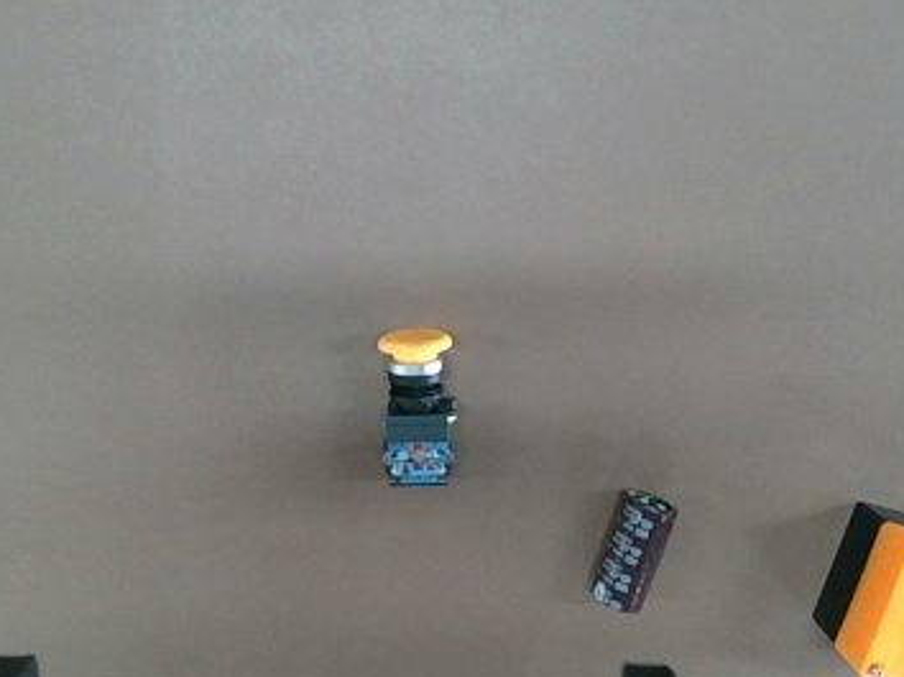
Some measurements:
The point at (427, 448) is 0.026 meters above the tabletop.
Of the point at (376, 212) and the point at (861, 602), the point at (861, 602) is higher.
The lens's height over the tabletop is 0.522 meters.
